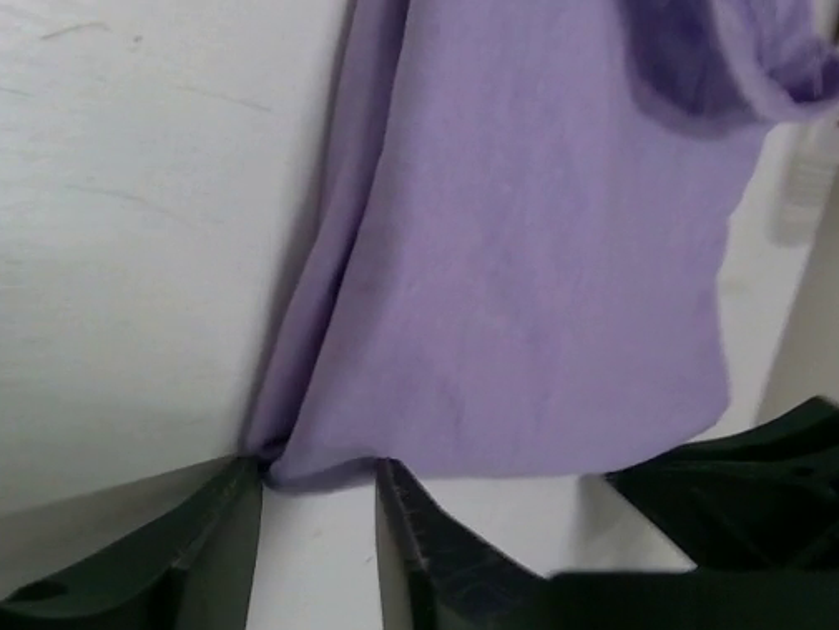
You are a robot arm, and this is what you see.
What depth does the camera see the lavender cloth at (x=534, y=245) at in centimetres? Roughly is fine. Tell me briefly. I'd estimate 19 cm.
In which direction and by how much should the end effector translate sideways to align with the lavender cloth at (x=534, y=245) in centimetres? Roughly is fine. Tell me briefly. Estimate: 6 cm right.
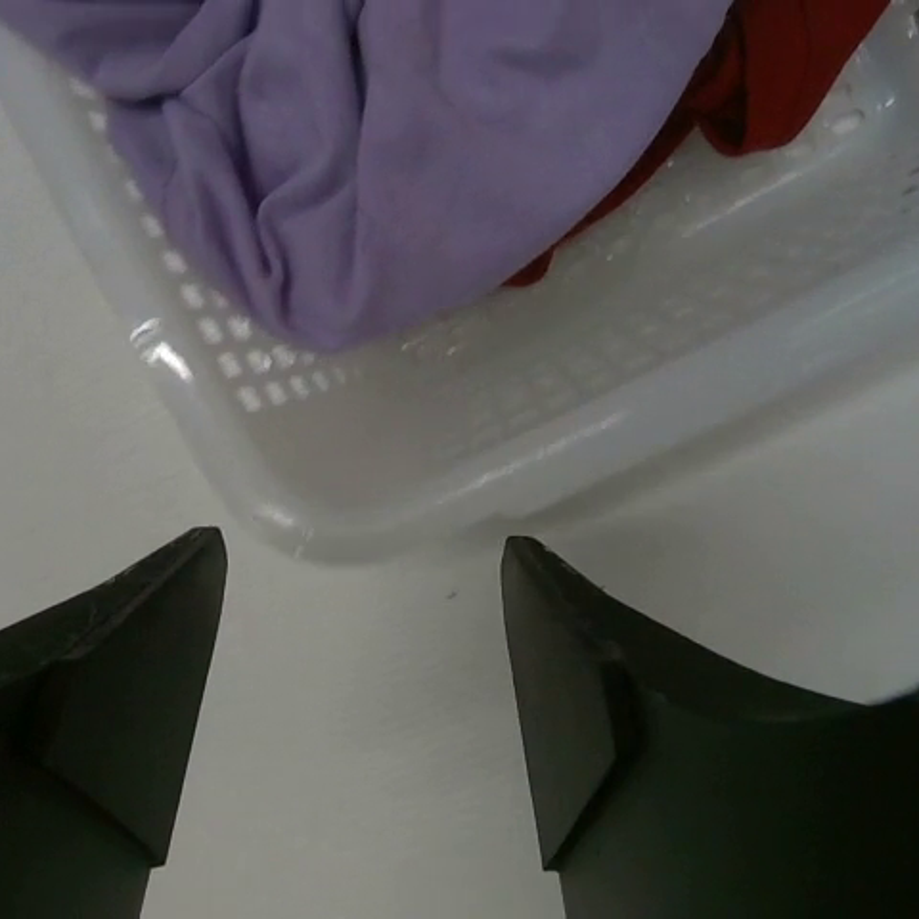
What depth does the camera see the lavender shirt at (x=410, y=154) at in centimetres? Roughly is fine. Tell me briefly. I'd estimate 18 cm.
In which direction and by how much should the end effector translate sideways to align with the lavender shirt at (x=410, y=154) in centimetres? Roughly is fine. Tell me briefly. Estimate: 1 cm right.
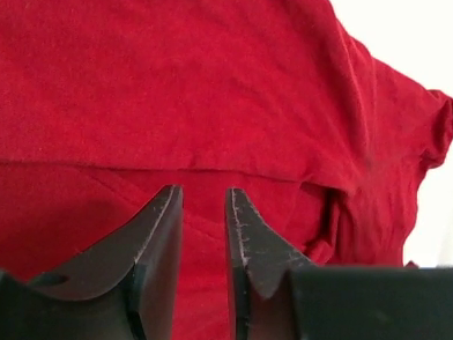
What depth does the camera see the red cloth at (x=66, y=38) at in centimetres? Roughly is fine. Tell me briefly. I'd estimate 15 cm.
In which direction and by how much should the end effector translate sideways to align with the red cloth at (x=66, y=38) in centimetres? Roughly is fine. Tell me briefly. Estimate: 5 cm left.
